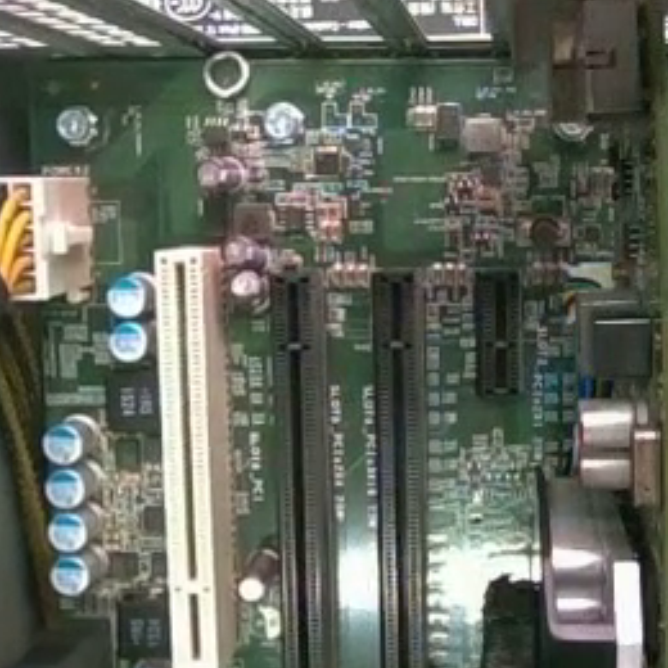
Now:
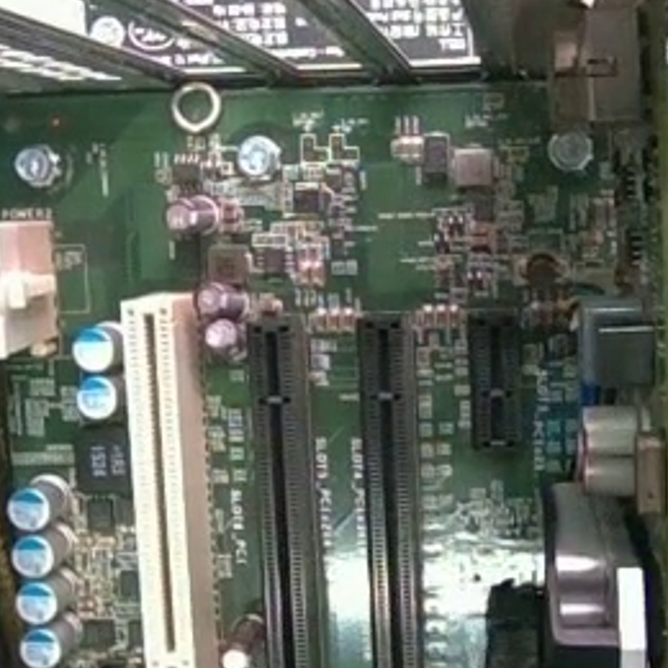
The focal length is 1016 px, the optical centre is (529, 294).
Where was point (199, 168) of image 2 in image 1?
[227, 131]
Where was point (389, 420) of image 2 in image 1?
[400, 367]
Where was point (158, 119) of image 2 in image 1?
[190, 84]
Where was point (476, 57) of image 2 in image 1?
[487, 34]
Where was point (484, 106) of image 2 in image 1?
[494, 79]
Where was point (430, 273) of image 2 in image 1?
[440, 233]
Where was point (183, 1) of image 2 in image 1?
out of view
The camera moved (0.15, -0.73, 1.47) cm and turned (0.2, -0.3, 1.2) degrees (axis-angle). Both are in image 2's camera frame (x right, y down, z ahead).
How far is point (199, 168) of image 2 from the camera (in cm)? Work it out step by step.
In image 1: (227, 131)
Lens distortion: small
Corrected for the turn = (227, 131) rotated by (-0.2, 0.3, -1.2) degrees = (230, 141)
Parallax in x = 230 - 199 = 31 px
Pixels from centre = 230 - 529 = -299 px
Depth = (focal length × move right - pixels from centre × move ahead) / parallax = (1016 × 0.15 - (-299) × 1.47) / 31 = (152.4 - (-439.53)) / 31 = 591.93 / 31 = 19.1 cm
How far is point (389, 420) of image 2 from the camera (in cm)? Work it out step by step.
In image 1: (400, 367)
Lens distortion: small
Corrected for the turn = (400, 367) rotated by (-0.2, 0.3, -1.2) degrees = (407, 373)
Parallax in y = 373 - 420 = -47 px
Pixels from centre = 373 - 294 = 79 px
Depth = (focal length × move down - pixels from centre × move ahead) / parallax = (1016 × (-0.73) - 79 × 1.47) / (-47) = (-741.68 - 116.13) / (-47) = -857.81 / (-47) = 18.3 cm
